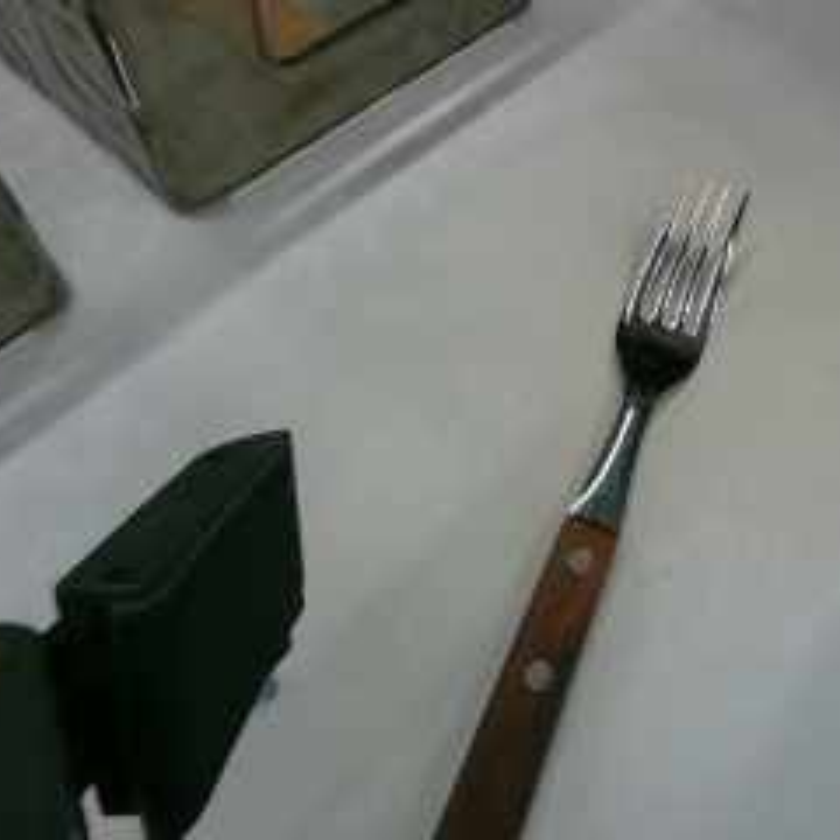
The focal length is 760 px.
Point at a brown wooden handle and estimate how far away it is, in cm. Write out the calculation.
Location: (495, 789)
Edges: (499, 675), (561, 698)
Size in pixels = sqrt((561 - 499)^2 + (698 - 675)^2) = 66 px
Physical size: about 1.4 cm
Depth = focal length * physical size / size in pixels = 760 * 1.4 / 66 = 16.1 cm
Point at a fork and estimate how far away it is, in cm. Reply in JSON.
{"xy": [670, 309], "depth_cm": 21.5}
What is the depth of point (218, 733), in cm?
7.5
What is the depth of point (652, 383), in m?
0.20
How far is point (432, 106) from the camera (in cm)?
24.1
